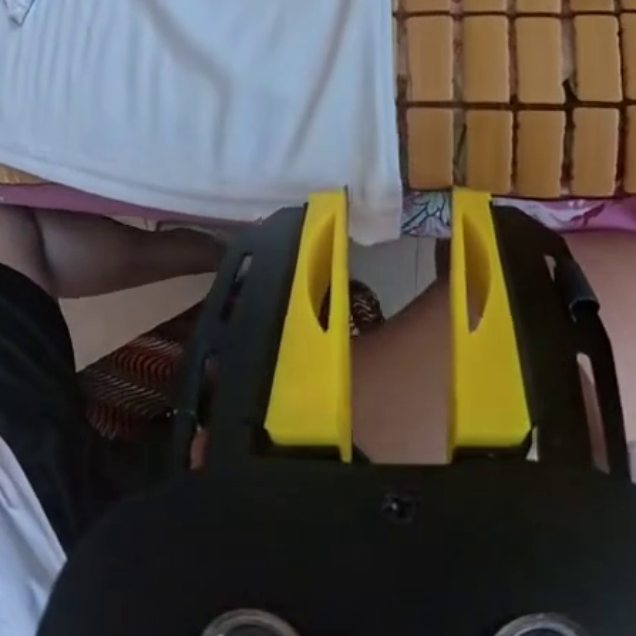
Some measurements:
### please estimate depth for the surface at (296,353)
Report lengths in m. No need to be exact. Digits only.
0.08

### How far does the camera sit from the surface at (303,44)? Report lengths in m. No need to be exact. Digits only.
0.14

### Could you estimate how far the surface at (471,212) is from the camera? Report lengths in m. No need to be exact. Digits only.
0.10

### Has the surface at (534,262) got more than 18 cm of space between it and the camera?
nope

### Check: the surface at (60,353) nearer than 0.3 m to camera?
nope

